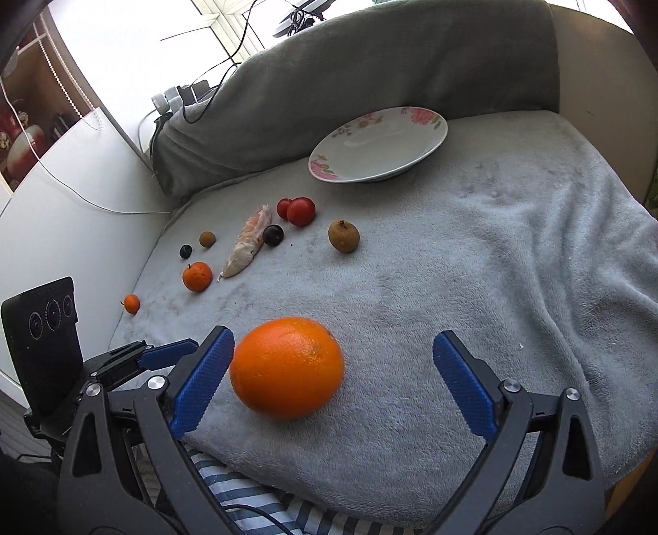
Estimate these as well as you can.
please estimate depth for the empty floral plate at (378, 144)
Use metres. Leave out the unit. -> 0.311
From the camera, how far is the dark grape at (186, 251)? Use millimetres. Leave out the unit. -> 380
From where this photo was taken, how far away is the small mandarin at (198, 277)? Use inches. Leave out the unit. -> 11.3
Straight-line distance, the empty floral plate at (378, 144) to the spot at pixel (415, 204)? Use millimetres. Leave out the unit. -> 132
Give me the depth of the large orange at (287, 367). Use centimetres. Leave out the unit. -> 12.3
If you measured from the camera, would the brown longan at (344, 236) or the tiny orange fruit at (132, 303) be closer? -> brown longan
